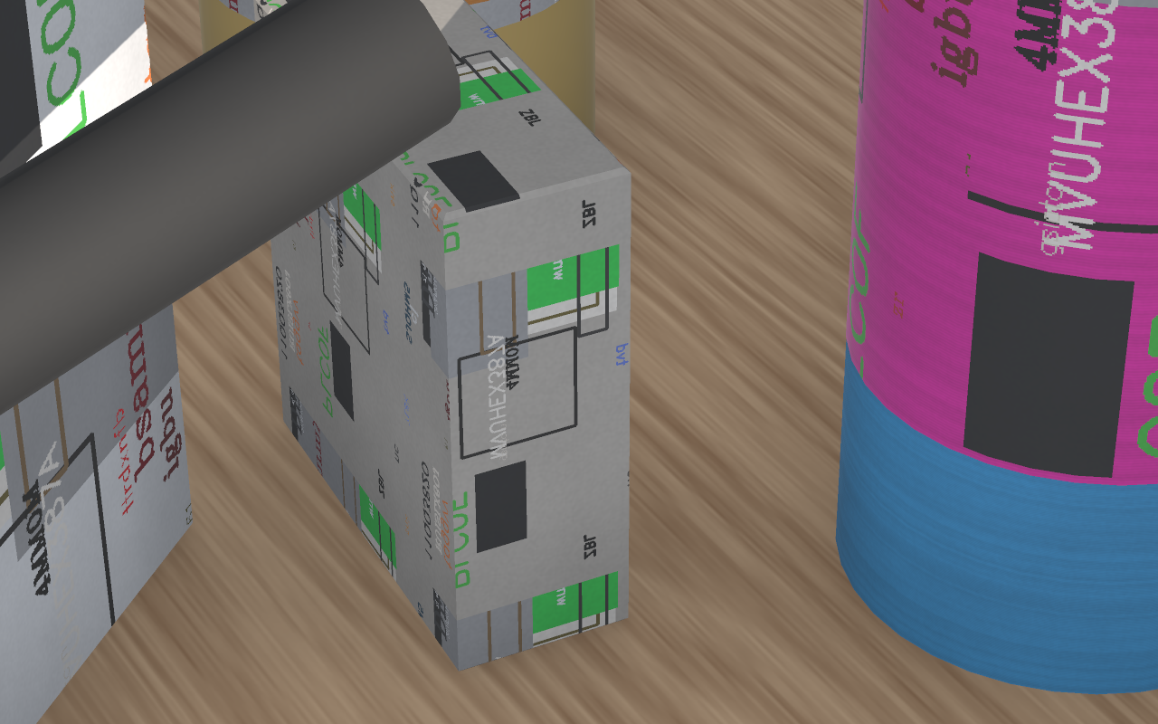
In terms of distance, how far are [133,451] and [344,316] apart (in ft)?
0.127

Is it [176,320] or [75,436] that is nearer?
[75,436]

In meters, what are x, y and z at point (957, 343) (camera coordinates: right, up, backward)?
(0.055, 0.003, -0.455)

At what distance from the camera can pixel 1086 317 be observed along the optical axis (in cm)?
44.2

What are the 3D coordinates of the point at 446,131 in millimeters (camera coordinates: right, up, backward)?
(-19, 33, -457)

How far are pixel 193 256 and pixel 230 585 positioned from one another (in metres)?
0.162

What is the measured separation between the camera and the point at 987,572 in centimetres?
47.3

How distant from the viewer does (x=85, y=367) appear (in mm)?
467

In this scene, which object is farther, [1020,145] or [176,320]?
[176,320]

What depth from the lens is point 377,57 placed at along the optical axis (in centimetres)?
35.9

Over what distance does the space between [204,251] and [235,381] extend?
0.201 m

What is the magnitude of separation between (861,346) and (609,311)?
0.043 m

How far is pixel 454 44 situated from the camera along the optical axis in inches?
18.81

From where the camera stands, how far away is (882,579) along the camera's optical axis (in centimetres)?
49.1

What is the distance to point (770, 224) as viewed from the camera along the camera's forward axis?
0.591 m

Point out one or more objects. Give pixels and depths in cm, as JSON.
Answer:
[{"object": "box", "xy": [474, 358], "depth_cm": 45.3}]

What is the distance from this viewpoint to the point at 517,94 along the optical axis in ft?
1.527
